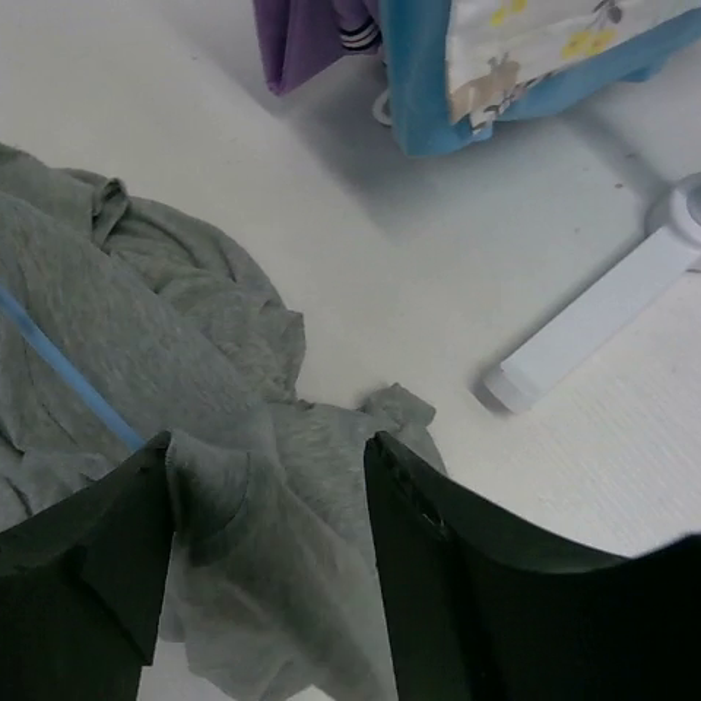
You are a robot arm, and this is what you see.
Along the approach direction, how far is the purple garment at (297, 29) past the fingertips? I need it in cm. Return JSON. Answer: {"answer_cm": 28.7}
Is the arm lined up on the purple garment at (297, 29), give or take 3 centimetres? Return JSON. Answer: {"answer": true}
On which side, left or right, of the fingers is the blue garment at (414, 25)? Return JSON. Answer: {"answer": "right"}
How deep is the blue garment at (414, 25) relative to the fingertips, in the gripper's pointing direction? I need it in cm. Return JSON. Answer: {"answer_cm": 21.3}
